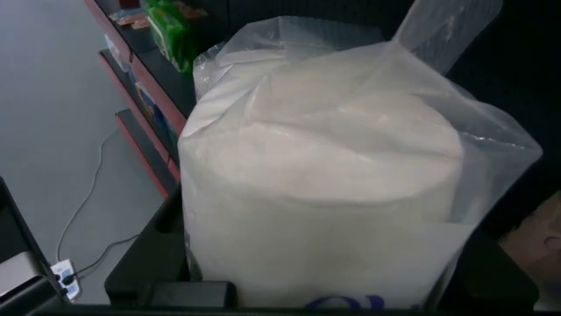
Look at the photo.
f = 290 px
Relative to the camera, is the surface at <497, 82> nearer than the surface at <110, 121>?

yes

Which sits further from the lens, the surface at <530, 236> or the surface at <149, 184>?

the surface at <149, 184>

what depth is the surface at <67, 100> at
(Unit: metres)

1.41 meters

